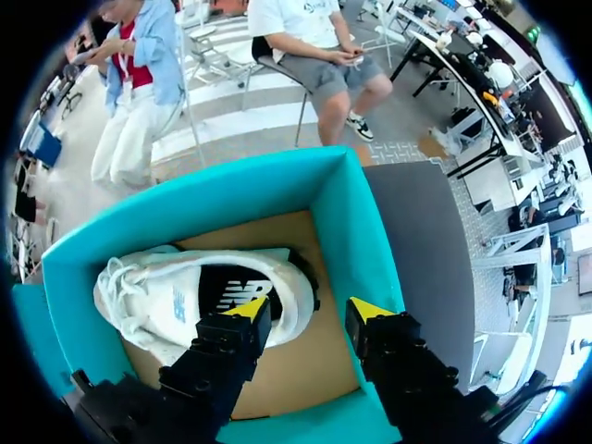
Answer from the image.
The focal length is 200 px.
The spot at pixel 401,200 lies at roughly 0.30m from the camera.
From the lens, the spot at pixel 245,213 is about 0.20m away.
In this image, the depth of the spot at pixel 179,244 is roughly 0.21m.
In camera coordinates, the spot at pixel 215,141 has a depth of 1.03m.
In the real scene, the spot at pixel 351,172 and the spot at pixel 179,244 are separated by 0.22m, point to point.
